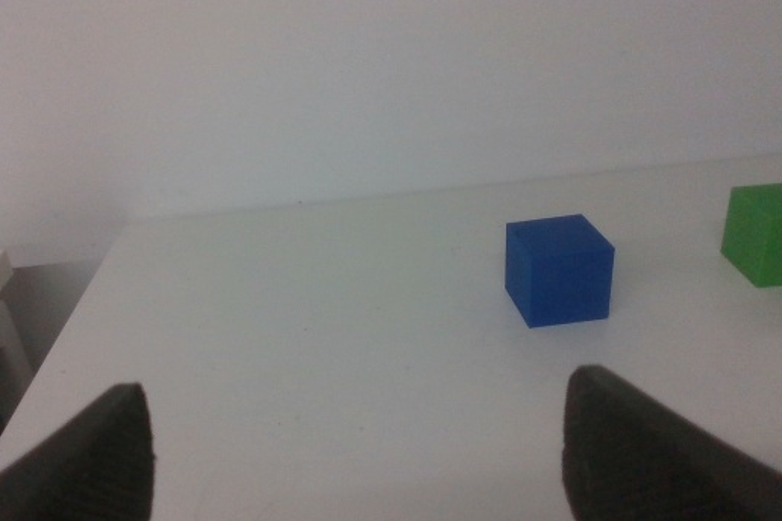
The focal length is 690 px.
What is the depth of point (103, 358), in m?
0.464
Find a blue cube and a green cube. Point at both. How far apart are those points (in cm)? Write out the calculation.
Blue cube: pixel (558, 249), depth ≈ 42.3 cm
Green cube: pixel (773, 241), depth ≈ 44.0 cm
Difference across the image ≈ 14.3 cm
Depth difference = 44.0 - 42.3 = 1.7 cm
Straight-line distance = sqrt(difference across the image^2 + depth difference^2) = sqrt(14.3^2 + 1.7^2) = 14.4 cm
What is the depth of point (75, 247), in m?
0.672
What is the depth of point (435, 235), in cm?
57.1
